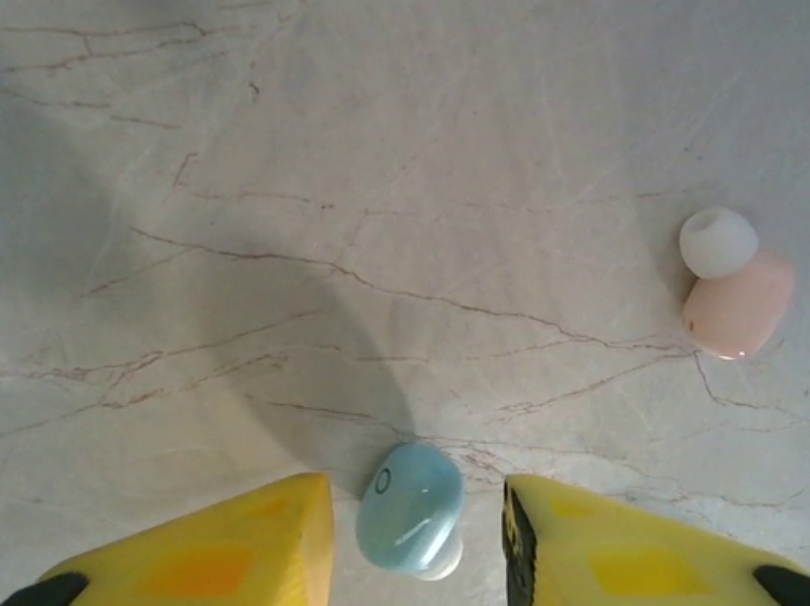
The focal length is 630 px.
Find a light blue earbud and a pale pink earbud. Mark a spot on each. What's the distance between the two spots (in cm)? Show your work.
Light blue earbud: pixel (409, 508), depth ≈ 9.9 cm
Pale pink earbud: pixel (737, 304), depth ≈ 10.9 cm
Gap in the image plane ≈ 6.6 cm
Depth gap = 10.9 - 9.9 = 1.0 cm
Distance = √(gap in the image plane² + depth gap²) = √(6.6² + 1.0²) = 6.7 cm
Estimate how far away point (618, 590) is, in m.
0.066
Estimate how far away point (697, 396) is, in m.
0.131
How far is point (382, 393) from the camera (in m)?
0.103
